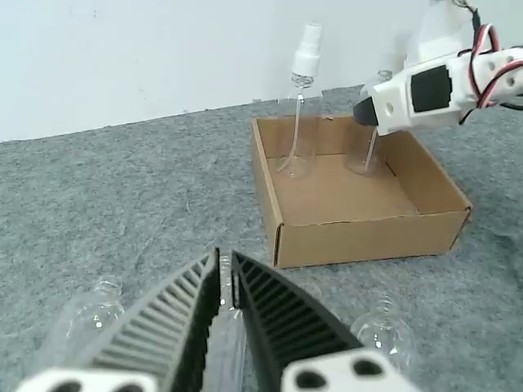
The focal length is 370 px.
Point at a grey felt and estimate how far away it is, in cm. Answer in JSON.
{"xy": [129, 200], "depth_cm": 42.6}
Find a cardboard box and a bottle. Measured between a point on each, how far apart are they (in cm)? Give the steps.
Cardboard box: pixel (420, 196), depth ≈ 41.0 cm
Bottle: pixel (300, 106), depth ≈ 42.3 cm
Gap across the image ≈ 16.7 cm
Depth gap = 42.3 − 41.0 = 1.3 cm
Straight-line distance = √(gap across the image² + depth gap²) = √(16.7² + 1.3²) = 16.8 cm
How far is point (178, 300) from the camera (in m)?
0.102
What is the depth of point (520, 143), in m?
0.501
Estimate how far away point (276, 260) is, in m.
0.344
